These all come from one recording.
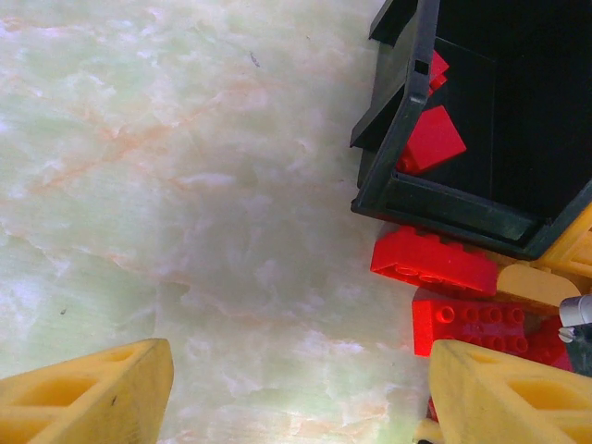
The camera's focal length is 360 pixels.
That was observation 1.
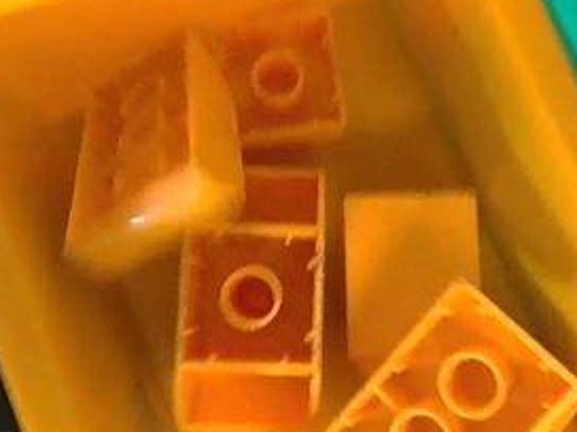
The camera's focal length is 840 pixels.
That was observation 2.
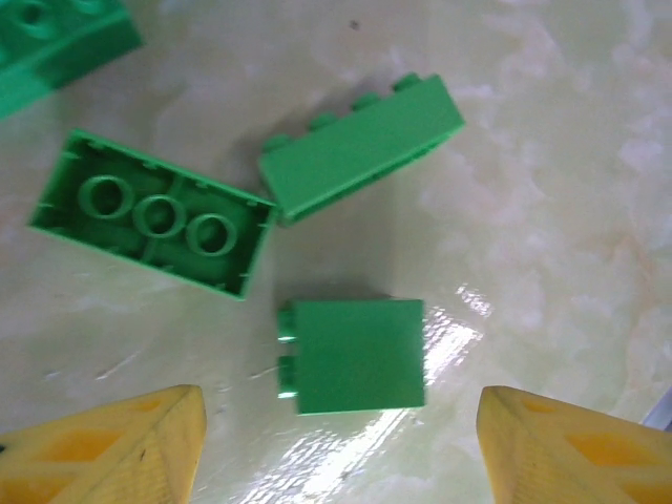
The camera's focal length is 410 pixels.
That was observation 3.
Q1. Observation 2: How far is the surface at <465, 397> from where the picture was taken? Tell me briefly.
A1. The surface at <465, 397> sits about 17.1 cm away.

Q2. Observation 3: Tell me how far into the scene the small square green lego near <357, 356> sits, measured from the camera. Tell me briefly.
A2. Depth: 12.0 cm.

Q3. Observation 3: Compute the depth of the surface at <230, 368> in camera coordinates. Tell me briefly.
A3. Roughly 14.3 cm from the viewpoint.

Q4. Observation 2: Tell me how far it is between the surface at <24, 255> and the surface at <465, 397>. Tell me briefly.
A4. I get 9.2 cm.

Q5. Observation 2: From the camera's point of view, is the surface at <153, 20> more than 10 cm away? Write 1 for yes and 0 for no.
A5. 1

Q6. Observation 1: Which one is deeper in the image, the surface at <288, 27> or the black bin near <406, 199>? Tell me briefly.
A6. The surface at <288, 27> is the more distant one.

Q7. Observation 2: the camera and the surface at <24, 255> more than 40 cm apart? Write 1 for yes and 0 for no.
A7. 0

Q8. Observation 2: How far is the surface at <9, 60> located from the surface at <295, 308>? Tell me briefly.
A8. It comes to 8.2 cm.

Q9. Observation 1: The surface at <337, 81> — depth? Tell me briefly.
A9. Looks like 24.9 cm.

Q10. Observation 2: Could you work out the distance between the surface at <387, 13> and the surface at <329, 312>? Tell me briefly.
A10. They're about 8.6 cm apart.

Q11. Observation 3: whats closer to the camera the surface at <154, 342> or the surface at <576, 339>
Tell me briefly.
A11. It looks like the surface at <154, 342> is nearer.

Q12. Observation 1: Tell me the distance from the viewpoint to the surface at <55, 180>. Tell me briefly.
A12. Approximately 18.7 cm.

